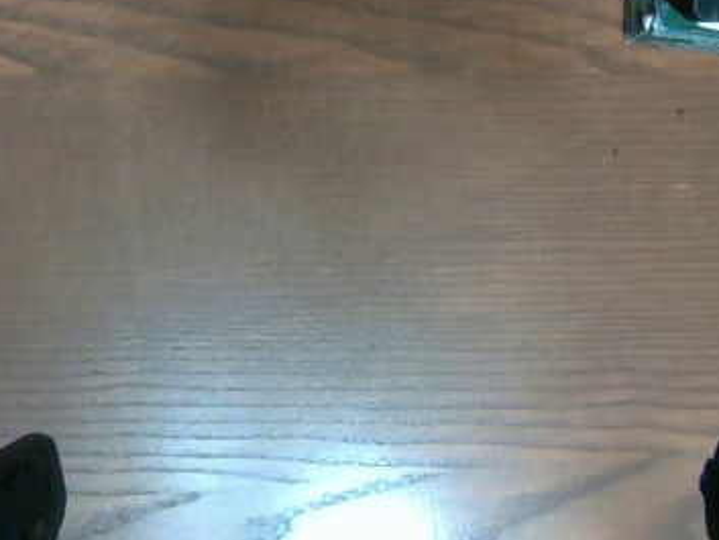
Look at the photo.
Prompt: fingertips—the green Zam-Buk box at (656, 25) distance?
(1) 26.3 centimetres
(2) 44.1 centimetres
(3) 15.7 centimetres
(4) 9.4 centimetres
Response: (1)

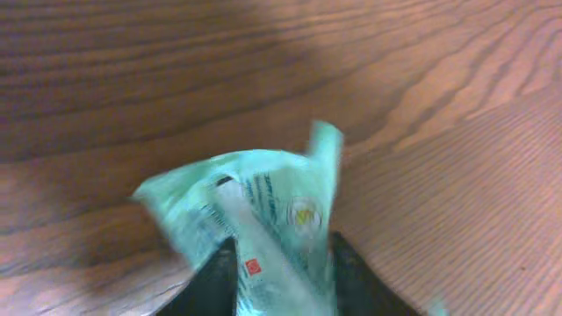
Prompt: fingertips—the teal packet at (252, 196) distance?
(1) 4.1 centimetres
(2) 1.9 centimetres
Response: (1)

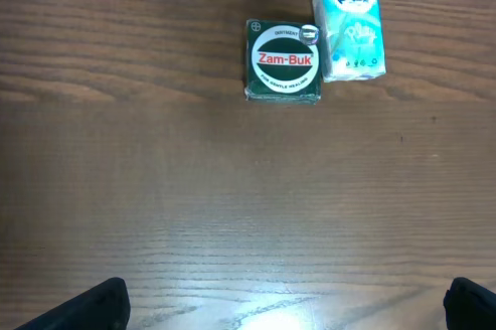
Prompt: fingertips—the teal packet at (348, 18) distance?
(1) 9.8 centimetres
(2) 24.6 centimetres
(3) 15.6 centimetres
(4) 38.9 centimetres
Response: (2)

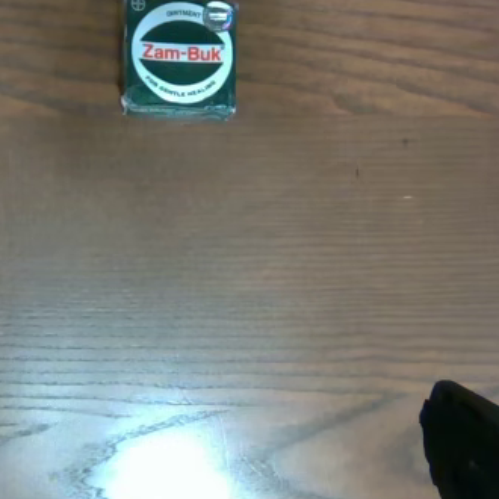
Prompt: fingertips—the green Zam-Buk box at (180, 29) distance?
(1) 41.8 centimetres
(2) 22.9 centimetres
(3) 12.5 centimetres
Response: (2)

